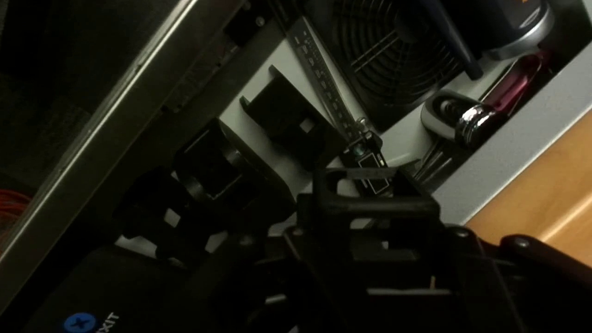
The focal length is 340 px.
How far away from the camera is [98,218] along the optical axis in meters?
0.26

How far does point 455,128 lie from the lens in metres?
0.26

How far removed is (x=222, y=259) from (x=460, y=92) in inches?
10.70

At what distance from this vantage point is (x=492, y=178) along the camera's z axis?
0.21 m

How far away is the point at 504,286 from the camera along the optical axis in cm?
9.0

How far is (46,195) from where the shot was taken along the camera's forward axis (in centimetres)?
17.4

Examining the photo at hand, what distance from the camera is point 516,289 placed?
115mm

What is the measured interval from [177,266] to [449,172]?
261 mm

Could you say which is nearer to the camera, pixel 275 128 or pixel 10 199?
pixel 275 128

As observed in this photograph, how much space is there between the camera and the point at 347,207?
130mm

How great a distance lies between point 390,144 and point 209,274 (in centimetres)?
23.7

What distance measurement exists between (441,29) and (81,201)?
0.800 ft

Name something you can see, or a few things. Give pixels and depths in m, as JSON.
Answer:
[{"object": "dark digital caliper", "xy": [336, 104], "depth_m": 0.268}]

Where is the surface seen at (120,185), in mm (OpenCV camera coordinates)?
(-132, 13, 254)

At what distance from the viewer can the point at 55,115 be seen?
92.5 cm

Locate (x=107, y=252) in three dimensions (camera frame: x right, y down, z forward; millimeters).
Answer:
(-142, 62, 252)

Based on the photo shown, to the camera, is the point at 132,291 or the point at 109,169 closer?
the point at 109,169

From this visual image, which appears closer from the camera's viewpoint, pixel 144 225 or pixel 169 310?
pixel 169 310
